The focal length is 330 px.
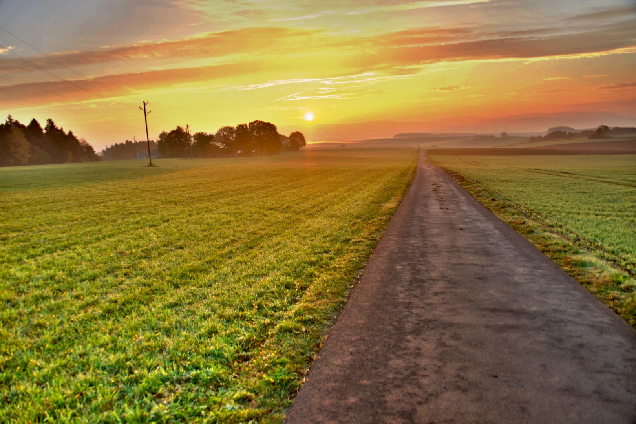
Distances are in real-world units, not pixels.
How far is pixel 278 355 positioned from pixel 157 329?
2.15m

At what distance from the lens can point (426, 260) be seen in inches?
321

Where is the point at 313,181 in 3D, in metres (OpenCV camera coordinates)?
(-0.40, -2.97, 31.61)

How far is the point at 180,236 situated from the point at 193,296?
213 inches

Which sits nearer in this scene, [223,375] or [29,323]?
[223,375]

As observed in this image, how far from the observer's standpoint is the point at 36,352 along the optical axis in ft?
14.8

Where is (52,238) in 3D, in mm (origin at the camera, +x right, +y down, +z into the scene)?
(-8877, 873, 10945)

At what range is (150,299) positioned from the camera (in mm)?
6309

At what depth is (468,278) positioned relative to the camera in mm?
6895

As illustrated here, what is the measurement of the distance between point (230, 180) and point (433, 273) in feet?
96.6

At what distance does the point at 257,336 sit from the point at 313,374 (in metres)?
1.31

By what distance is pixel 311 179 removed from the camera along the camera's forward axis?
109 ft

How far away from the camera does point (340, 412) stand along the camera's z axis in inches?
128

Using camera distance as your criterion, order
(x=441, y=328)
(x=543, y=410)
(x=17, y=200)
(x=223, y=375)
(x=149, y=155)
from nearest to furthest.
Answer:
(x=543, y=410), (x=223, y=375), (x=441, y=328), (x=17, y=200), (x=149, y=155)

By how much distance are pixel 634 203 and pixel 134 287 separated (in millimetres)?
24106

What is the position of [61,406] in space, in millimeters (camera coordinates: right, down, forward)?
(-2759, 2093, 3516)

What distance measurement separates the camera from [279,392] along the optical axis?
3643 millimetres

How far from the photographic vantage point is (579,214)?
1451 cm

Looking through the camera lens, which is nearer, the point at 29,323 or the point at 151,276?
the point at 29,323

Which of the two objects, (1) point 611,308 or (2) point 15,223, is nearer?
(1) point 611,308

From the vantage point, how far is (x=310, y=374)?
3.89 metres

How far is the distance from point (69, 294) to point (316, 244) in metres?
5.95

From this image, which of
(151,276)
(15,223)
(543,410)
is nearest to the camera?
(543,410)
